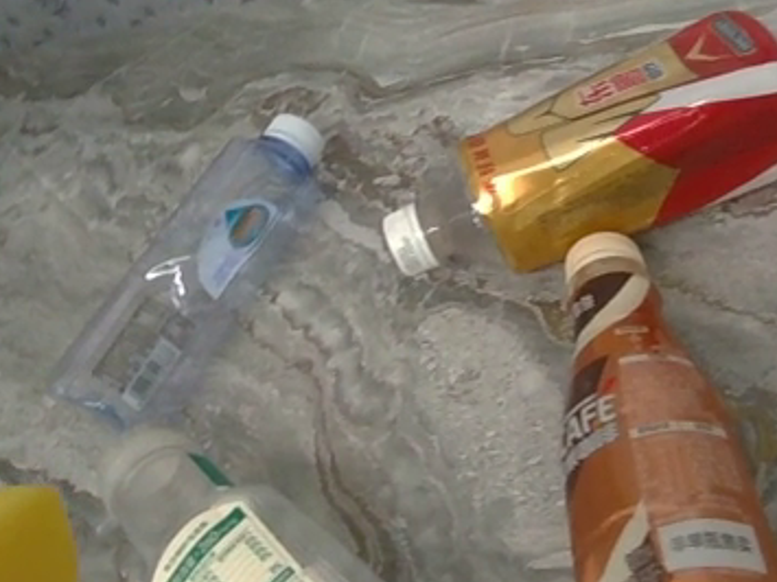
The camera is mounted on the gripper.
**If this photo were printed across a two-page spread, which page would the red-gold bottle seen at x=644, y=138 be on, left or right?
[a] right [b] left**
a

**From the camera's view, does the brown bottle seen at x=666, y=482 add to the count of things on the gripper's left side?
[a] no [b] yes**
a

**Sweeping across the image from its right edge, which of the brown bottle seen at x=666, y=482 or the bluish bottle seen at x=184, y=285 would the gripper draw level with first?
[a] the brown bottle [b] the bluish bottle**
a

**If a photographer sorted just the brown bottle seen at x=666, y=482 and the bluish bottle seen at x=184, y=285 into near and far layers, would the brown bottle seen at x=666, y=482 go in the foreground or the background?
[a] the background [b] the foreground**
b

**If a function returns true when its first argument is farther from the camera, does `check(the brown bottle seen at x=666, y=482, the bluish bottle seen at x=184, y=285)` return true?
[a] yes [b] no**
b

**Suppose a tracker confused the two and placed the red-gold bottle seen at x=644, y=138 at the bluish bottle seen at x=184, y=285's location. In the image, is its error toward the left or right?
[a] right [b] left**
b

